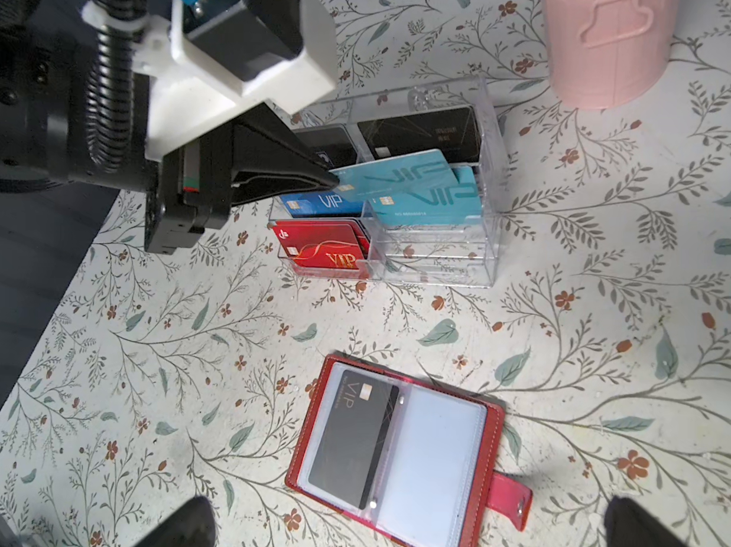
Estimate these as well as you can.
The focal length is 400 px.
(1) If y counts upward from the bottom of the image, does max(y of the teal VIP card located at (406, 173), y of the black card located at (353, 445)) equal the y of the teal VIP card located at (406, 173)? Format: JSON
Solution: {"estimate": "yes"}
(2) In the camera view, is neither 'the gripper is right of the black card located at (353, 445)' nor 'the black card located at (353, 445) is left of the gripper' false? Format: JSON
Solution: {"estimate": "yes"}
